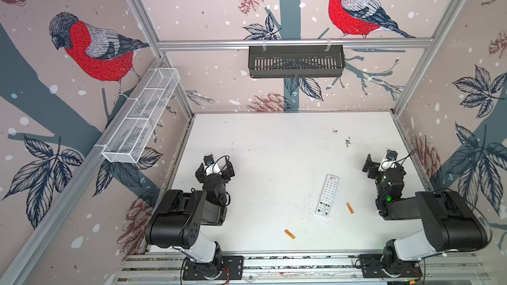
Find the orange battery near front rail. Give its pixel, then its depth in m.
(286, 231), 0.828 m
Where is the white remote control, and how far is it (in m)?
(324, 207), 0.870 m
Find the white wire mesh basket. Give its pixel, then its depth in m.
(129, 141), 0.728 m
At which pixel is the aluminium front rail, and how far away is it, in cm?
(134, 268), 77.2 cm
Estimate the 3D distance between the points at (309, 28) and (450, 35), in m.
0.583
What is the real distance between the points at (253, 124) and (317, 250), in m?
0.701
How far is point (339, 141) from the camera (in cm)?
111.6
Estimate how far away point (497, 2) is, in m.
0.675
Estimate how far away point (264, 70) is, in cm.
96.2
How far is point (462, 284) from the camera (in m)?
0.747
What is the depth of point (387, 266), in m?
0.677
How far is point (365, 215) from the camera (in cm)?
87.8
